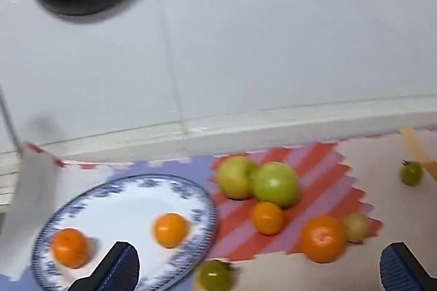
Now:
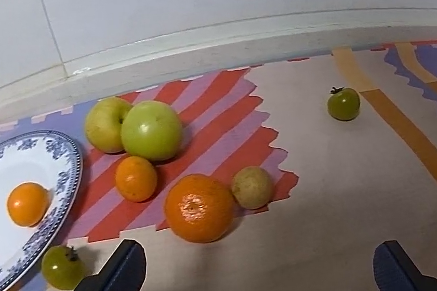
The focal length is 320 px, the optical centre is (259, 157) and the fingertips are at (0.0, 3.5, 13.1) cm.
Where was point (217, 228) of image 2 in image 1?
[336, 251]
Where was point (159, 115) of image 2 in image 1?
[286, 173]
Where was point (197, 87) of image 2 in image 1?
[298, 154]
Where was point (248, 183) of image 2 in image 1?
[356, 222]
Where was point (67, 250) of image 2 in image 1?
[224, 264]
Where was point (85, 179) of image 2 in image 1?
[218, 216]
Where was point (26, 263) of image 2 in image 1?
[175, 273]
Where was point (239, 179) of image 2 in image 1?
[349, 220]
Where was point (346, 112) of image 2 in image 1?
[413, 180]
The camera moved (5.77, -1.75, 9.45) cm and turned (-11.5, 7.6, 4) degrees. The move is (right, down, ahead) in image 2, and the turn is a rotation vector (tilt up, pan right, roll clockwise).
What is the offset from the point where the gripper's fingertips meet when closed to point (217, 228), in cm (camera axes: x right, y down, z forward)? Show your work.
Same point in image 1: (336, 251)
Lens distortion: too large to triangulate
Depth by eye ≈ 17.9 cm
Right of the camera = (x - centre x) * depth / focal length = (217 - 259) * 17.9 / 320 = -2.3 cm
Down from the camera = (y - centre y) * depth / focal length = (228 - 157) * 17.9 / 320 = 4.0 cm
From the fingertips = (right, down, depth) - fingertips = (-2.3, 4.0, 17.9) - (0.0, 3.5, 13.1) = (-2.3, 0.5, 4.8) cm
Would closing now pinch that exact spot? no
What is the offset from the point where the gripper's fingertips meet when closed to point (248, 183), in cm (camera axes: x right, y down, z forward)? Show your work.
Same point in image 1: (356, 222)
Lens distortion: too large to triangulate
Depth by eye ≈ 19.3 cm
Right of the camera = (x - centre x) * depth / focal length = (248 - 259) * 19.3 / 320 = -0.7 cm
Down from the camera = (y - centre y) * depth / focal length = (183 - 157) * 19.3 / 320 = 1.6 cm
From the fingertips = (right, down, depth) - fingertips = (-0.7, 1.6, 19.3) - (0.0, 3.5, 13.1) = (-0.7, -1.9, 6.2) cm
Would closing now pinch that exact spot? no
